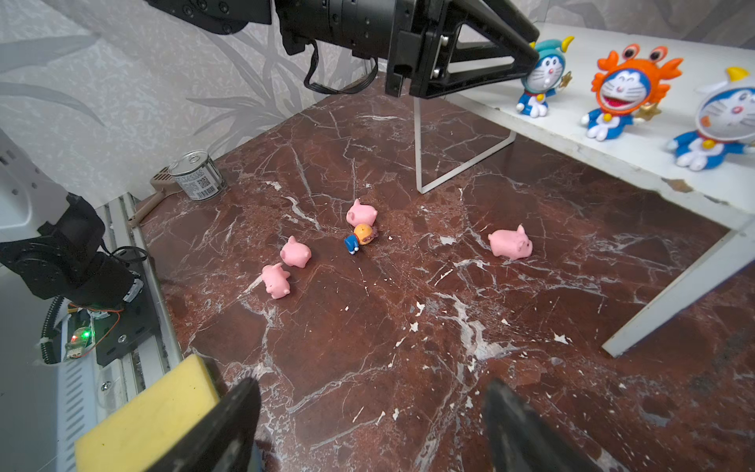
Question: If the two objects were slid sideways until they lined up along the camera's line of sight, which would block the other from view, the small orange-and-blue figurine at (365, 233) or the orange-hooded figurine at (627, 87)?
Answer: the orange-hooded figurine

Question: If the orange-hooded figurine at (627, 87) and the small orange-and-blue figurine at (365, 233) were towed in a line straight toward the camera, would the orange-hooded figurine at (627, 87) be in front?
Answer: yes

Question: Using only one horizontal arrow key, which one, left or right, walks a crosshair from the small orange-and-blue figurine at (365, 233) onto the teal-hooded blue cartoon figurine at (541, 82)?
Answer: right

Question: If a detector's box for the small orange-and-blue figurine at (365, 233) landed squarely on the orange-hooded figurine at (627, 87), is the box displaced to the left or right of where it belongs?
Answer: right

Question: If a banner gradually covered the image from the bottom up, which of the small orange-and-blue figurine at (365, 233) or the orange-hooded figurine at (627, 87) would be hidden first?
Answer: the small orange-and-blue figurine

